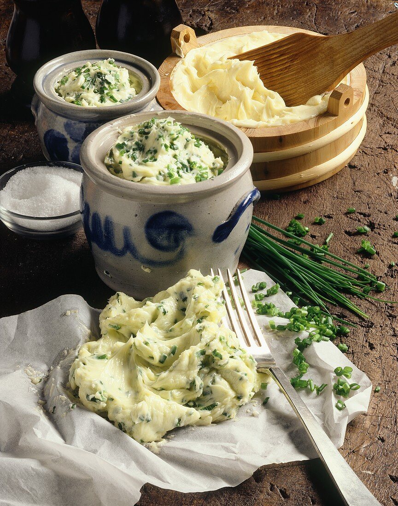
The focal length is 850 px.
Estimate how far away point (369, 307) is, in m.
0.562
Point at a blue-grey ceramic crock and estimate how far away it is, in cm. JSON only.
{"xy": [165, 214], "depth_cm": 51.3}
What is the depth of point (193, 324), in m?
0.493
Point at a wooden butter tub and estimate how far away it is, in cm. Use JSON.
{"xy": [293, 140], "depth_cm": 62.3}
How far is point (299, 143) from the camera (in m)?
0.628
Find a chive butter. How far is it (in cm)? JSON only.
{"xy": [162, 155], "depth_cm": 52.5}
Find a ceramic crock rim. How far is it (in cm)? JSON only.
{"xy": [165, 190], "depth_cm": 50.2}
